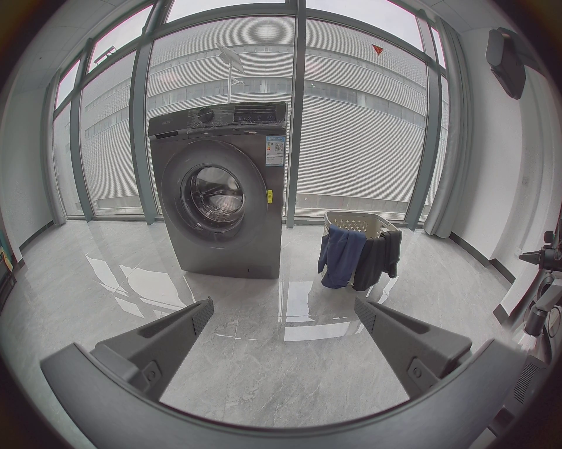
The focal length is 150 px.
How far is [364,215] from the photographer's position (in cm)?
85.7

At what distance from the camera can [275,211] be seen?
0.626m

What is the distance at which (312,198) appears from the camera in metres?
1.433

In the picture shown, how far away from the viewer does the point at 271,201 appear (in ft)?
1.988

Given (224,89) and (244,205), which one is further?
(224,89)

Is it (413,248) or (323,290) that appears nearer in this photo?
(323,290)

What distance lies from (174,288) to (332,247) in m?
0.842

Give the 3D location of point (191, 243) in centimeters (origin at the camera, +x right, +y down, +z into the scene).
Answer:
(-45.0, 10.1, 70.3)

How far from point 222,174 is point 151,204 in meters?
1.353

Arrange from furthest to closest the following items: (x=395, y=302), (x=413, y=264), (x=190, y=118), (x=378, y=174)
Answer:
1. (x=378, y=174)
2. (x=413, y=264)
3. (x=395, y=302)
4. (x=190, y=118)

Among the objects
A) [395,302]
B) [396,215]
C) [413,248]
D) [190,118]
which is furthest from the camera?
[396,215]

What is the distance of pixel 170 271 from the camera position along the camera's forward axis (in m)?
0.795

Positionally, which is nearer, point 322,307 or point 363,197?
point 322,307

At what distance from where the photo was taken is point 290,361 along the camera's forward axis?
44.0 centimetres

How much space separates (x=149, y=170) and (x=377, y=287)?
2157 mm

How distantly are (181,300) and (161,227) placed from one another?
100.9 centimetres

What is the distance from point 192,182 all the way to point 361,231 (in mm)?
965

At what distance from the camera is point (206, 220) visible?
0.678 metres

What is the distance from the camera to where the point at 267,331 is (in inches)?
21.78

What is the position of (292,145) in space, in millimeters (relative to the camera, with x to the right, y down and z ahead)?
(88, -591, 1061)

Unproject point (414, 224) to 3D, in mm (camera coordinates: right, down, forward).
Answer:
(1559, 3, 1417)

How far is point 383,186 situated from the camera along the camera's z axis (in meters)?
1.385

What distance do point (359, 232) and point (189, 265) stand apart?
2.951 feet
